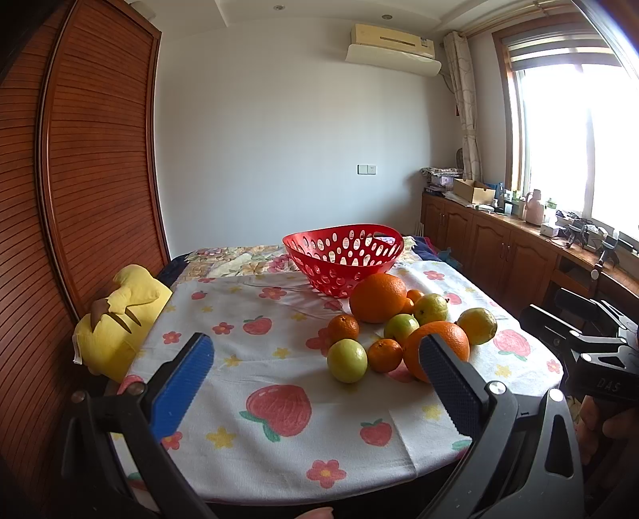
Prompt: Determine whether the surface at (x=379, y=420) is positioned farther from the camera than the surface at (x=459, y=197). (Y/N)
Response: N.

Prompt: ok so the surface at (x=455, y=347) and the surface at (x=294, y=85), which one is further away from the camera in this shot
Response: surface at (x=294, y=85)

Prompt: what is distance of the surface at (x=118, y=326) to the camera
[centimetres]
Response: 43.3

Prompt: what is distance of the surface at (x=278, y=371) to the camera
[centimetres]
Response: 30.0

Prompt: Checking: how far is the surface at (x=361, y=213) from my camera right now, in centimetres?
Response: 223.8

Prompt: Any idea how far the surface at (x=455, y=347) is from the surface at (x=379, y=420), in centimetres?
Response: 11.8

